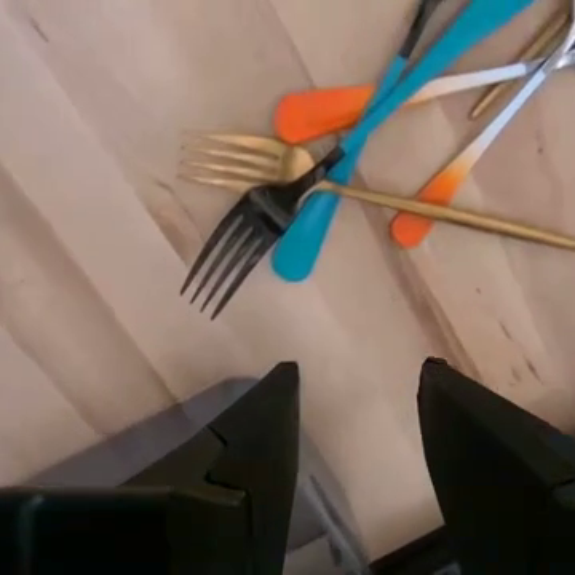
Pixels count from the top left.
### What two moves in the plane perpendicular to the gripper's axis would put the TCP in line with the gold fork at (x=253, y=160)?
You'd move 3.9 cm left and 2.9 cm up.

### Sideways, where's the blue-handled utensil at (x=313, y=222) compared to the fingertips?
1.2 cm left, roughly.

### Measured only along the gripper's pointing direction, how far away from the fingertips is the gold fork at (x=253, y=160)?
Still 14.2 cm.

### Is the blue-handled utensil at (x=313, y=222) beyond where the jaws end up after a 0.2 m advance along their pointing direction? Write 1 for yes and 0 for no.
0

